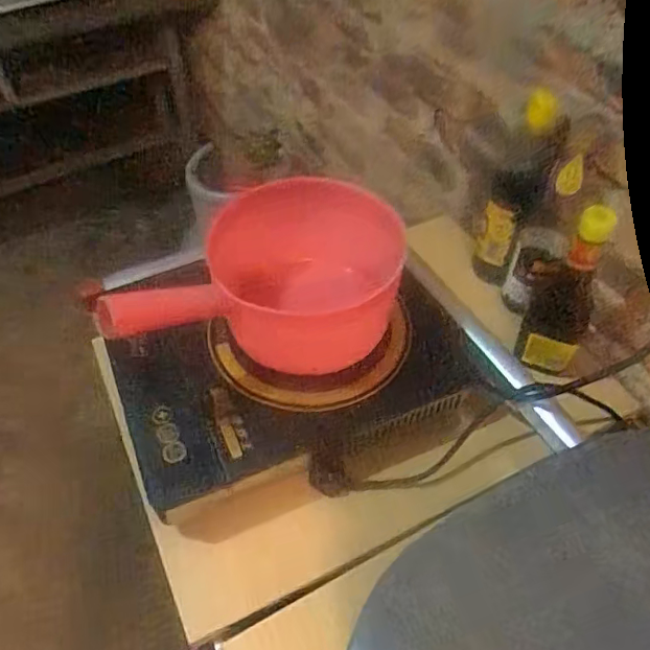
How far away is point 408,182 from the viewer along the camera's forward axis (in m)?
1.004

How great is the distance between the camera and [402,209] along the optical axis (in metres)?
1.015

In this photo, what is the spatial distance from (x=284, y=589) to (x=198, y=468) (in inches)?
5.42

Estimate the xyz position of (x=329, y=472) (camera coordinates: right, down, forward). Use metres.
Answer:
(0.005, 0.151, 0.598)

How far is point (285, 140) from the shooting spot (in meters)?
1.356

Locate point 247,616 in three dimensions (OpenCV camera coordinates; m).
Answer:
(-0.070, 0.262, 0.527)

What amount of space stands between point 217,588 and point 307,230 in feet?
1.237

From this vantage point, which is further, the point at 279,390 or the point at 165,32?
the point at 165,32

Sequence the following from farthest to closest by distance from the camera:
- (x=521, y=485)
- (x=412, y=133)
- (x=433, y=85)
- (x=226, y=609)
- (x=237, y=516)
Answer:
(x=412, y=133) > (x=433, y=85) > (x=237, y=516) > (x=226, y=609) > (x=521, y=485)

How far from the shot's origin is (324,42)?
3.690 ft

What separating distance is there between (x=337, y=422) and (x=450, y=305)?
205 mm

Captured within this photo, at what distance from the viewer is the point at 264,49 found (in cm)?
154.7

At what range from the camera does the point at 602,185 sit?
0.631 metres

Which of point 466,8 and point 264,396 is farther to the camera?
point 466,8

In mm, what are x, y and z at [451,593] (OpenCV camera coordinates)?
(67, 141, 307)

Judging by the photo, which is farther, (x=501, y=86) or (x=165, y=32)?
(x=165, y=32)

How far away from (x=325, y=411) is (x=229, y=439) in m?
0.101

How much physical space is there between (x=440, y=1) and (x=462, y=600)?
0.742m

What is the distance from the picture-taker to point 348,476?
0.600 metres

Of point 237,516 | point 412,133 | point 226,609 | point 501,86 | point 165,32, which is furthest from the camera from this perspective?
point 165,32

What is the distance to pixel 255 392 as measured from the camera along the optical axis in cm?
59.2

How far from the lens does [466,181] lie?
88.2 cm

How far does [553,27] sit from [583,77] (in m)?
0.063
